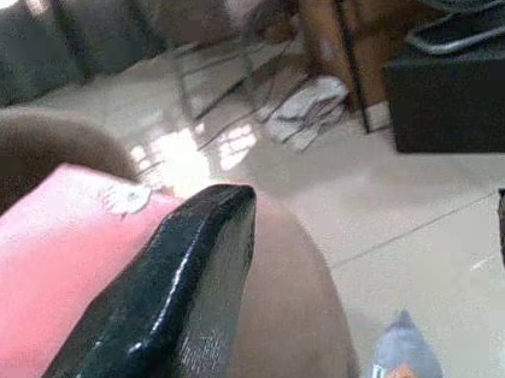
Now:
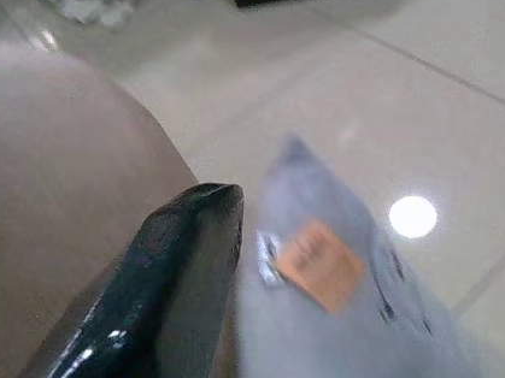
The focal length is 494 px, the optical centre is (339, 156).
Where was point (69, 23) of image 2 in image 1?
[271, 139]
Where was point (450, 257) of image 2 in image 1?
out of view
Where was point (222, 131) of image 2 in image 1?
[365, 254]
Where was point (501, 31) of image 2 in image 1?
out of view
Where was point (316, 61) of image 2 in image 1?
[449, 211]
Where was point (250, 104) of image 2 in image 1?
[390, 236]
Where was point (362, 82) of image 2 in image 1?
[483, 238]
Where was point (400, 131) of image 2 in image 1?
out of view
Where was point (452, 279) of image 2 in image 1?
out of view
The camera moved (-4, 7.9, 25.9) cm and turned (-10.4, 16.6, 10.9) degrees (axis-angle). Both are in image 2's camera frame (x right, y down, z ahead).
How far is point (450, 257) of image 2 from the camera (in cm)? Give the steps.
Match in image 1: out of view, so can't triangulate
Depth ≈ 67.3 cm
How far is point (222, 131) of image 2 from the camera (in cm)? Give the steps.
Match in image 1: (365, 254)
Lens distortion: small
Without the rotation = (365, 254) rotated by (10.4, -16.6, -10.9) degrees = (231, 171)
Shift in y = 171 - 131 = 40 px
Pixels from centre = 171 - 156 = 15 px
Depth = (focal length · move down - pixels from centre · move ahead) / shift = (494 · 7.9 - 15 · 25.9) / 40 = (3902.6 - 388.5) / 40 = 3514.1 / 40 = 87.9 cm
